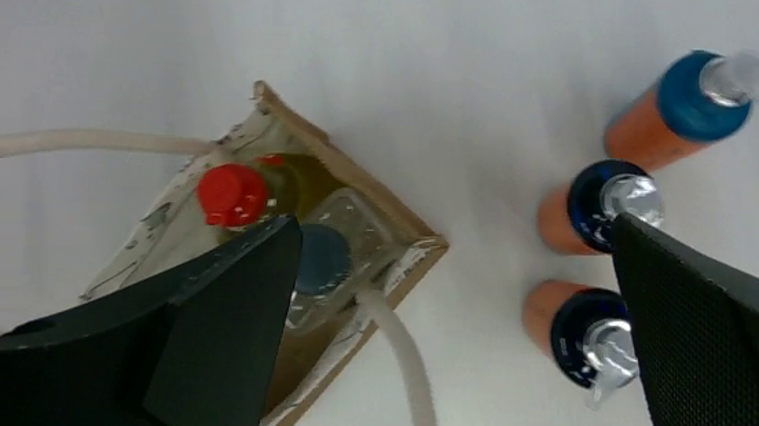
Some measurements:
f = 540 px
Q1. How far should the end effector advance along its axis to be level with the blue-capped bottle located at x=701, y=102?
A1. 14.1 centimeters

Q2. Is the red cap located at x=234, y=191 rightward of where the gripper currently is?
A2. no

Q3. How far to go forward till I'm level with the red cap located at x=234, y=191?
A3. 6.4 centimeters

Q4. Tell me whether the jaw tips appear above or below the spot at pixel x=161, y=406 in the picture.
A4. above

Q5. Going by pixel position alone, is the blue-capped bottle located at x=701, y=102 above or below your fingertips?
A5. above

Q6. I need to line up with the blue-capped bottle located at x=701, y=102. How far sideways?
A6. right: 14.3 centimeters

